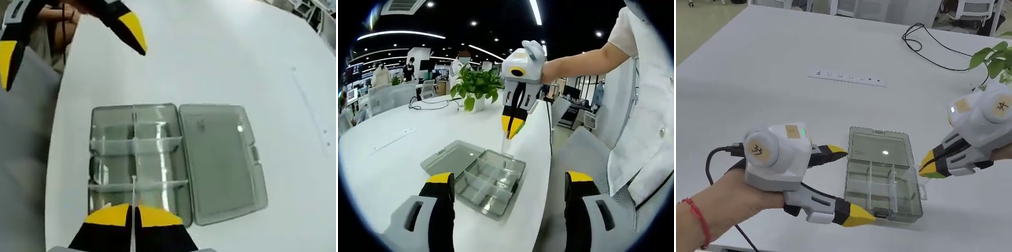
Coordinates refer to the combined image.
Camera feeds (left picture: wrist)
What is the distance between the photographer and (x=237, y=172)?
0.24m

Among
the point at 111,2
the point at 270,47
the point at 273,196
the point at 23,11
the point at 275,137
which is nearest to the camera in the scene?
the point at 23,11

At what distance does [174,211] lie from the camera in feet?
0.73

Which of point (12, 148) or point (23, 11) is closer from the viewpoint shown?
point (23, 11)

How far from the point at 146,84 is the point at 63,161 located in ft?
0.61

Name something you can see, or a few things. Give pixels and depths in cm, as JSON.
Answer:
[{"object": "box", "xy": [154, 124], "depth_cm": 27.6}]

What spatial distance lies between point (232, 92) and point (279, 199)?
21.2cm

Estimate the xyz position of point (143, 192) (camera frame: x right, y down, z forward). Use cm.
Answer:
(-3.0, 8.7, 22.9)

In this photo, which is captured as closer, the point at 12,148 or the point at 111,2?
the point at 111,2

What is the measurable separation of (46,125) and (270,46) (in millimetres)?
607

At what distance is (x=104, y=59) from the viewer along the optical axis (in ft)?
1.09

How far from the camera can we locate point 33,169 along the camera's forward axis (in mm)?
218

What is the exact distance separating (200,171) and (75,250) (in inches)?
7.57

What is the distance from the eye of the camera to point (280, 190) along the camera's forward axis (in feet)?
0.84

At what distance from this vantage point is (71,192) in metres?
0.21

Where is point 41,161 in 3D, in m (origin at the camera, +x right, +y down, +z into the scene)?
(-0.199, 0.059, 0.238)

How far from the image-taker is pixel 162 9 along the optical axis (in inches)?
18.17

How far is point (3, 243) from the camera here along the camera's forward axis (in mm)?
120
